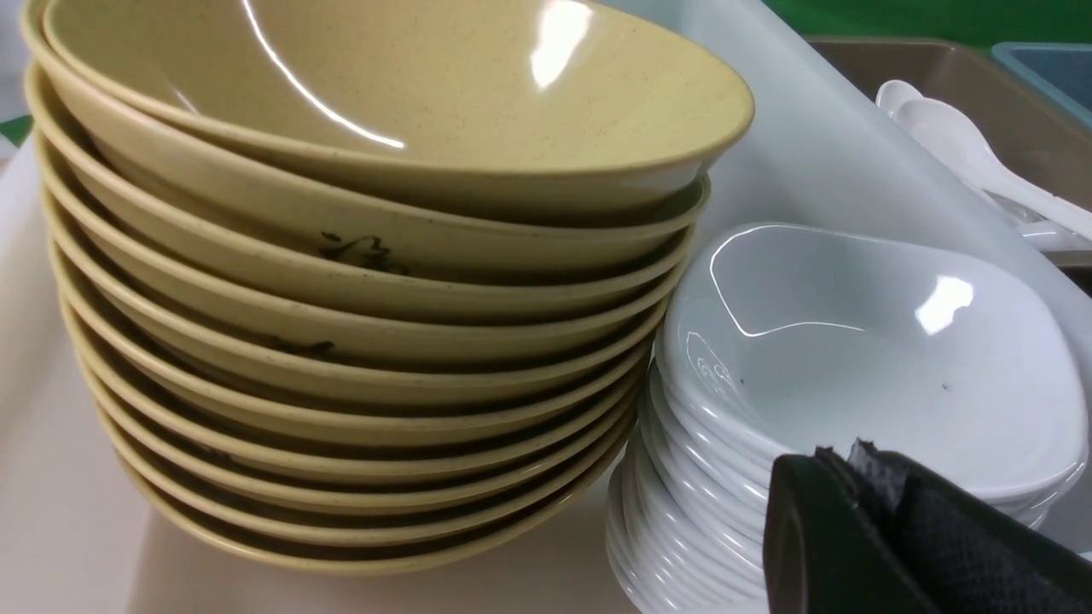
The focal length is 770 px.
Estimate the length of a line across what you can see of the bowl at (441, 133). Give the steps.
Real size ≈ 17.8 cm
Opposite edges: (144, 112), (752, 112)
Size in pixels = 752 - 144 = 608 px
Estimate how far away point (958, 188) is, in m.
0.362
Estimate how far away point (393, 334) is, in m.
0.197
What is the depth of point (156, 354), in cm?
21.1
